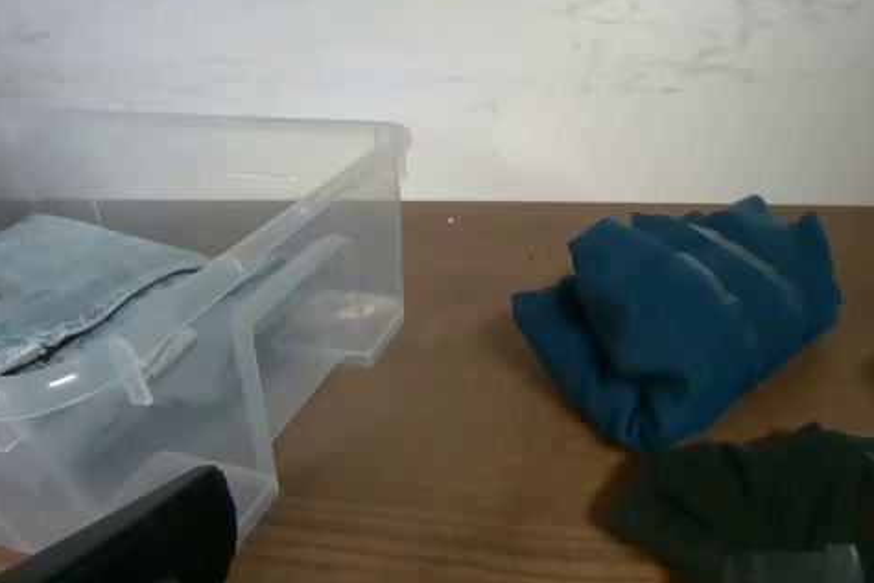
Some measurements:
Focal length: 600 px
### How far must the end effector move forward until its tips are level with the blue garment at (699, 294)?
20.3 cm

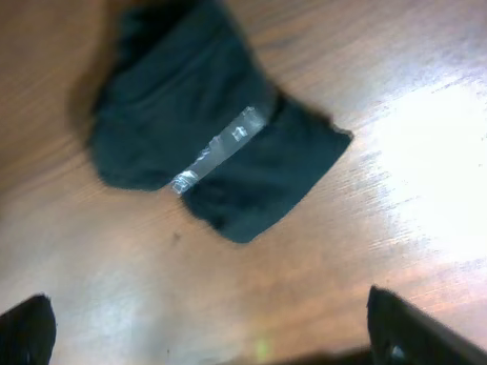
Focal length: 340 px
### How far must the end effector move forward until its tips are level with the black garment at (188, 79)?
14.2 cm

